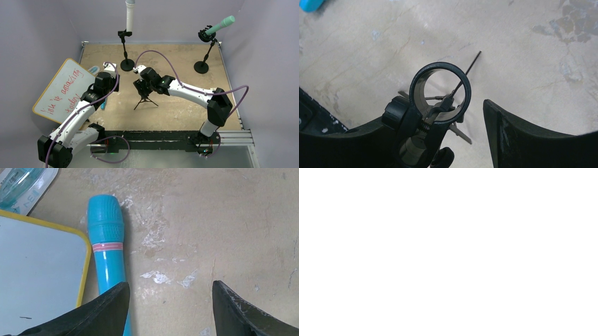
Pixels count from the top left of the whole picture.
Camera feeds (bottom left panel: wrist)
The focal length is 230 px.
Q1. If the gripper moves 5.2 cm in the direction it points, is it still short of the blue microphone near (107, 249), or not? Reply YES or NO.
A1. YES

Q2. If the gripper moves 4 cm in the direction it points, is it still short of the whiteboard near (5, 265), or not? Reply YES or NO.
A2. YES

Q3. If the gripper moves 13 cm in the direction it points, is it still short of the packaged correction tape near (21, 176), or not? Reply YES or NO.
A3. YES

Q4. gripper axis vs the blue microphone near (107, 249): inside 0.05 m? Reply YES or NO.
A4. NO

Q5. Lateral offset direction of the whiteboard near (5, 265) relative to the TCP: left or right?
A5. left

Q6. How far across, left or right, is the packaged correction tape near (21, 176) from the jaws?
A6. 21.7 cm left

